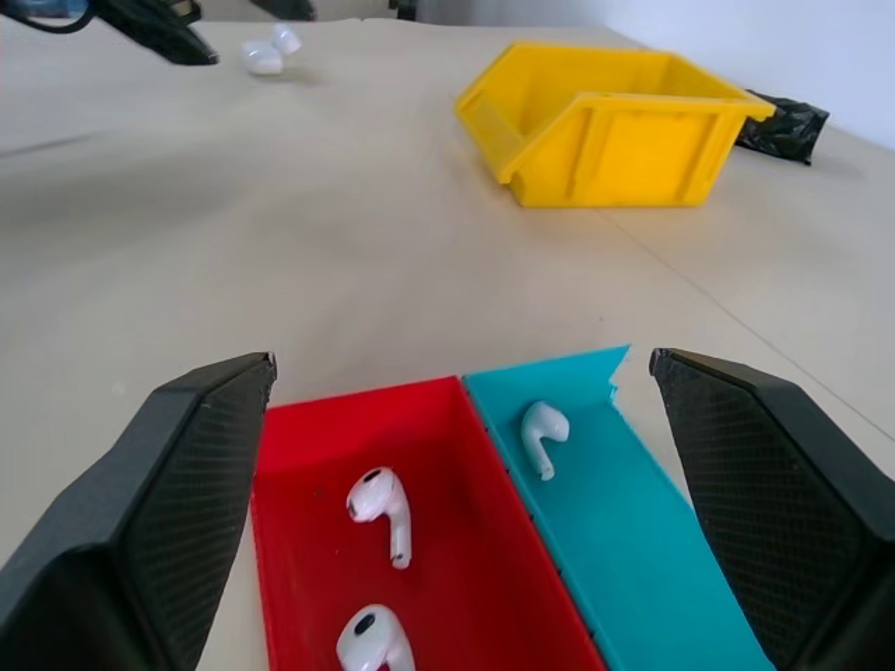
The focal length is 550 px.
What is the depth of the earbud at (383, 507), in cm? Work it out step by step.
True size ≈ 2.8 cm
Opposite edges: (360, 481), (411, 538)
Size in the image = sqrt((411 - 360)^2 + (538 - 481)^2) = 76 px
Depth = focal length * true size / size in the image = 550 * 2.8 / 76 = 20.3 cm
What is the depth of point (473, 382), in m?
0.222
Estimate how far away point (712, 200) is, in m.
0.454
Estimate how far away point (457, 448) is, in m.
0.227
